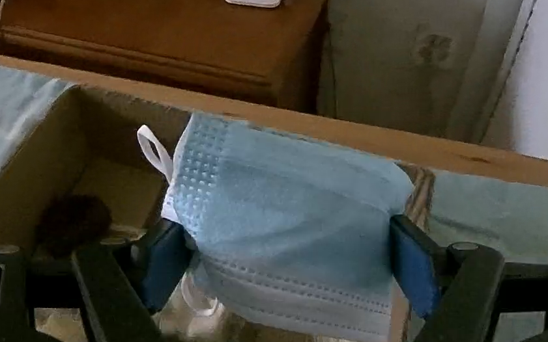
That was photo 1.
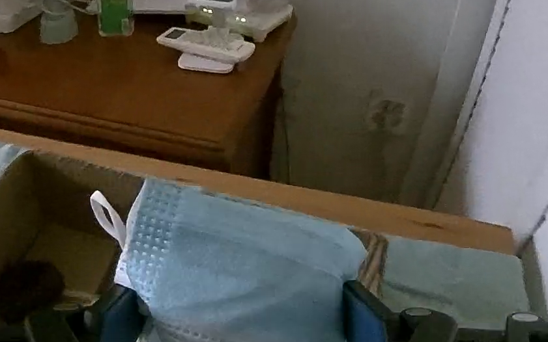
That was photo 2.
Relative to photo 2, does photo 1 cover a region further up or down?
Down
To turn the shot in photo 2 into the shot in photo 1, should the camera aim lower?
Yes
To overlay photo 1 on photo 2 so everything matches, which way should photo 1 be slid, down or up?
Down
